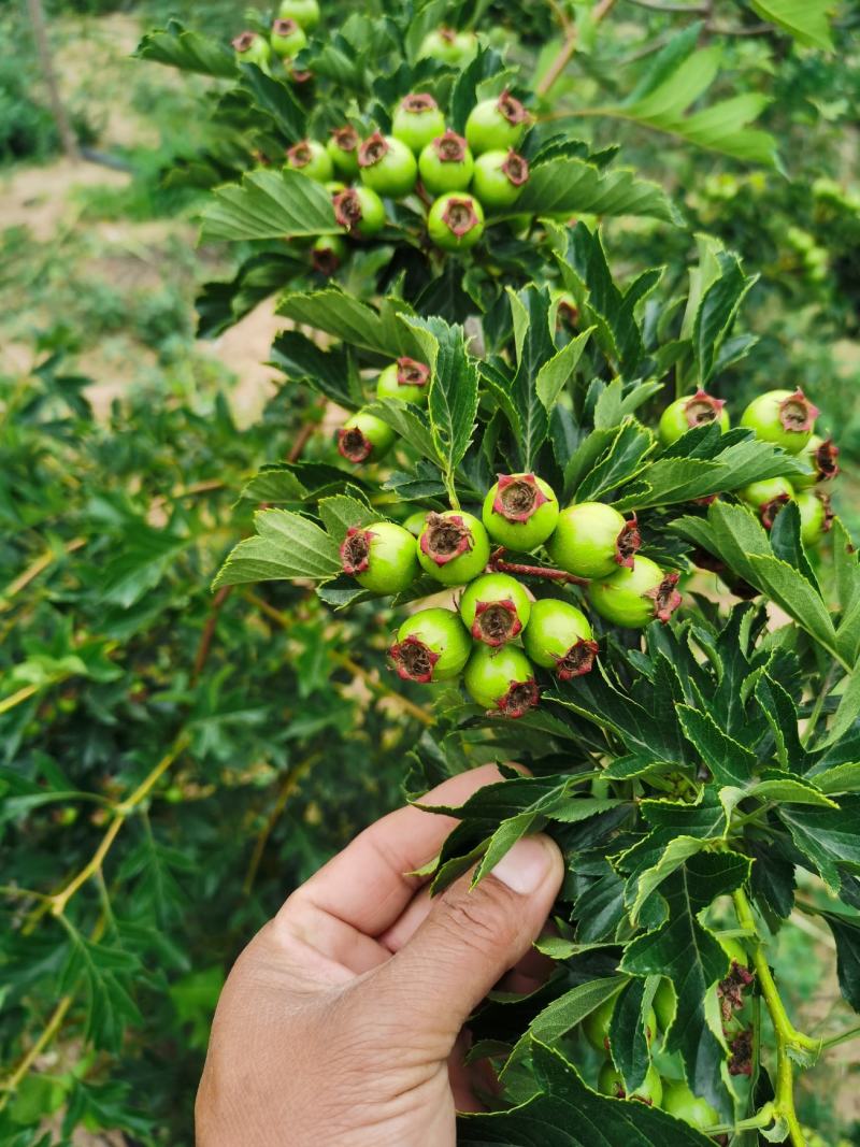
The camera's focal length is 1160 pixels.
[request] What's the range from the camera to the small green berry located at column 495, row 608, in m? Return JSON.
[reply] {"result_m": 0.238}
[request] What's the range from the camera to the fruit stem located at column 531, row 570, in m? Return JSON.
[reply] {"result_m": 0.252}
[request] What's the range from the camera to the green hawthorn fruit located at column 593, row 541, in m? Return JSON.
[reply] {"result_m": 0.239}
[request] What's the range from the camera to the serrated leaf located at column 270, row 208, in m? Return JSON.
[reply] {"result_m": 0.298}
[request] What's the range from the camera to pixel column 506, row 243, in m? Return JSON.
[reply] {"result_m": 0.319}
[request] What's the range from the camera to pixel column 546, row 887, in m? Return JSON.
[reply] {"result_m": 0.269}
